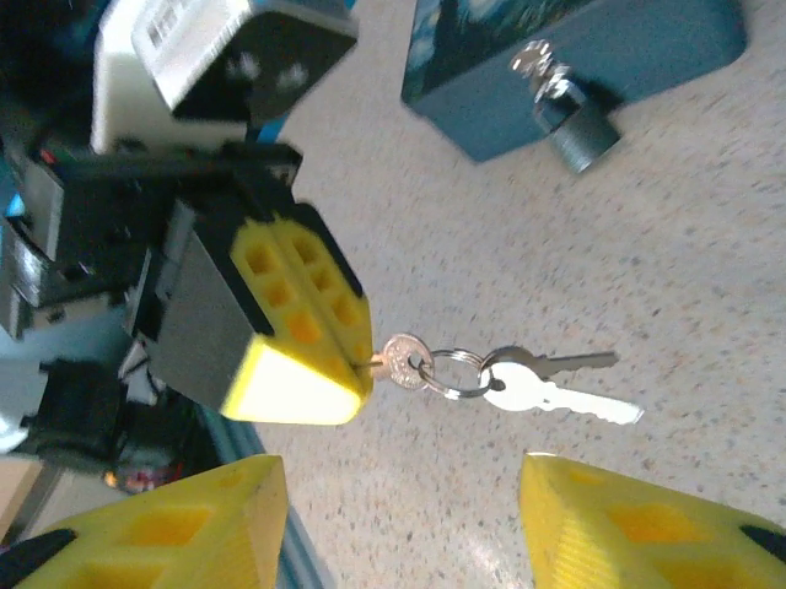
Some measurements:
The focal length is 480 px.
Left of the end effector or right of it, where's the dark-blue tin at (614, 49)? Right
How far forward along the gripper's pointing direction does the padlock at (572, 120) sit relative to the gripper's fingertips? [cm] Roughly 20.9 cm
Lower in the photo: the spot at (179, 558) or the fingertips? The spot at (179, 558)
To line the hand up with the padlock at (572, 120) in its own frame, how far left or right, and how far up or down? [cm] Right by 9.5 cm, up by 4.4 cm
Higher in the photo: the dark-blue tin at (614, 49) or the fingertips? The dark-blue tin at (614, 49)
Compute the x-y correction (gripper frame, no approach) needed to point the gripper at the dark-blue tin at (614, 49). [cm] Right by 10.8 cm, up by 7.9 cm
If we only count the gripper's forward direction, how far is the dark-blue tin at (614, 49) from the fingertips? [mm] Roughly 201 mm
